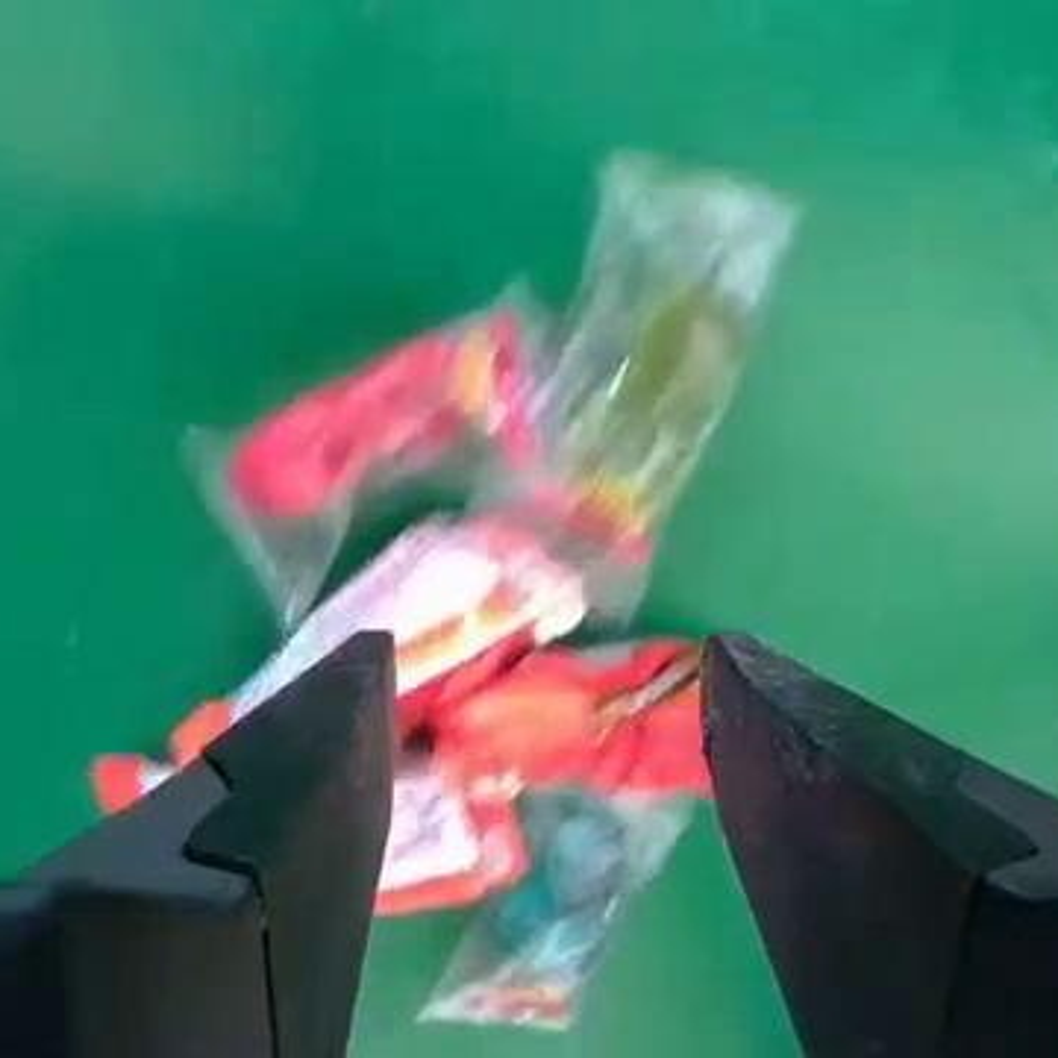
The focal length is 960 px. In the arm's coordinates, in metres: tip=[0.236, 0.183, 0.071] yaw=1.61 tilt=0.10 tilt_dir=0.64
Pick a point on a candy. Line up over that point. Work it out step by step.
Candy: pixel (474, 630)
Spot straight below the gripper: (523, 471)
Gap right in the picture ≈ -0.009 m
Gap up in the picture ≈ -0.027 m
Picture right, in the arm's axes = (cos(yaw), sin(yaw)) = (cos(1.61), sin(1.61)) = (-0.039, 0.999)
Picture up, in the arm's axes = (-sin(yaw), cos(yaw)) = (-0.999, -0.039)
Move = gap right · picture right + gap up · picture up = -0.009 · (-0.039, 0.999) + (-0.027) · (-0.999, -0.039) = (0.027, -0.008) m
Goal = tip + move = (0.236, 0.183) + (0.027, -0.008) = (0.263, 0.175) m
Distance to move = √(0.027² + (-0.008)²) = 0.028 m
Lined up already (within 0.02 m)? 0.028 ≥ 0.02, so no
